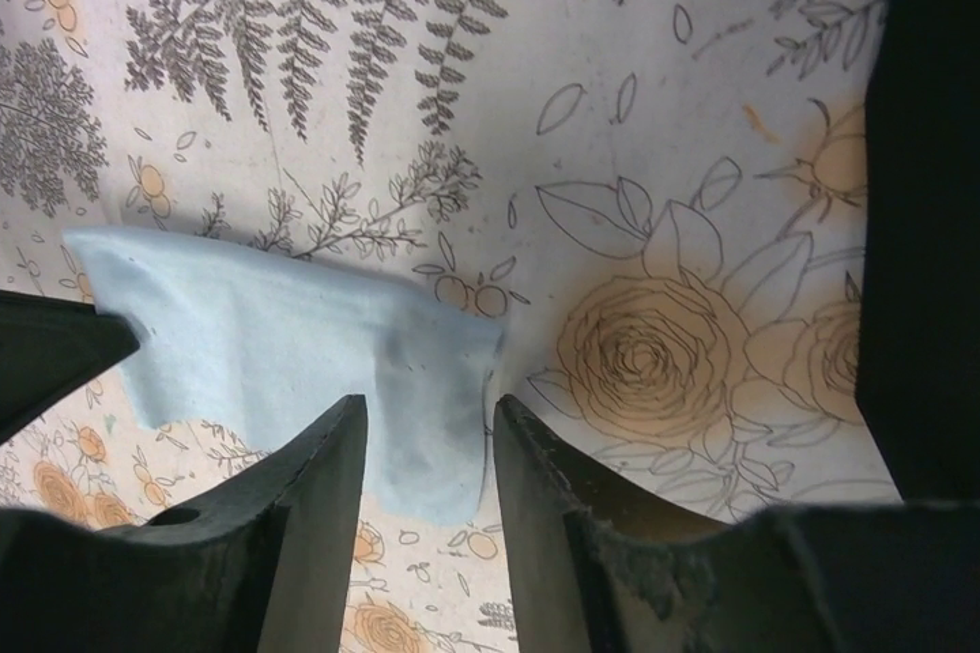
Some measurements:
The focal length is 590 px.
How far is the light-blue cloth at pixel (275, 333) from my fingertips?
5.5 centimeters.
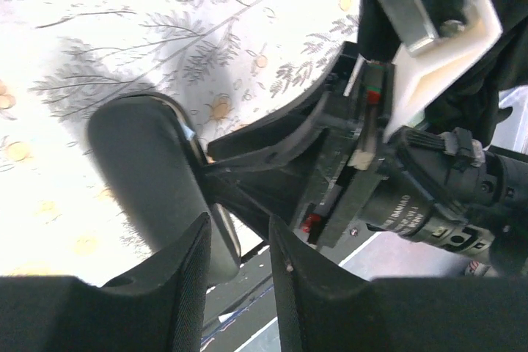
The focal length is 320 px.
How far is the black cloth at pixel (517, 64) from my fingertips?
33.2 centimeters.
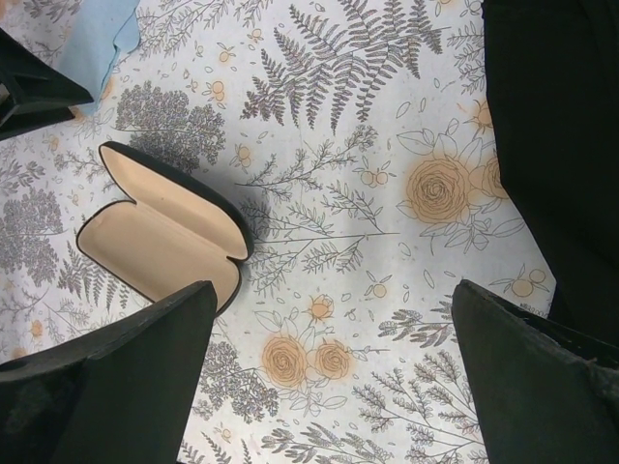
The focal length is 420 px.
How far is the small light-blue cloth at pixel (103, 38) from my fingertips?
37.8 centimeters.
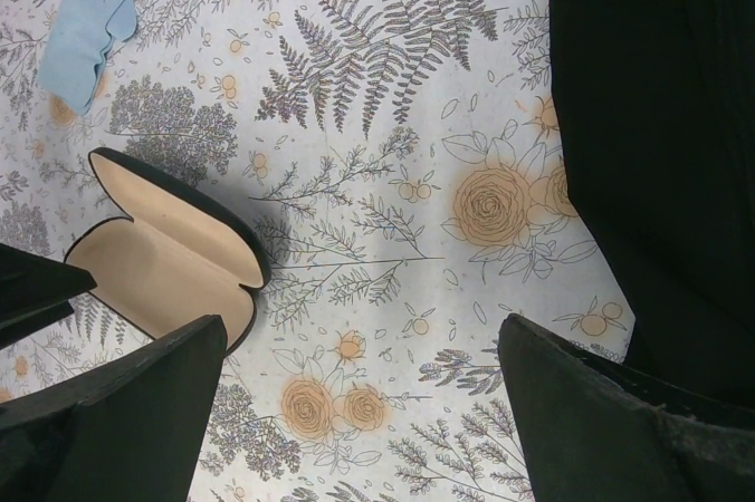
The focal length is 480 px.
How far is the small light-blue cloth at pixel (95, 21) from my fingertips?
37.2 centimeters.
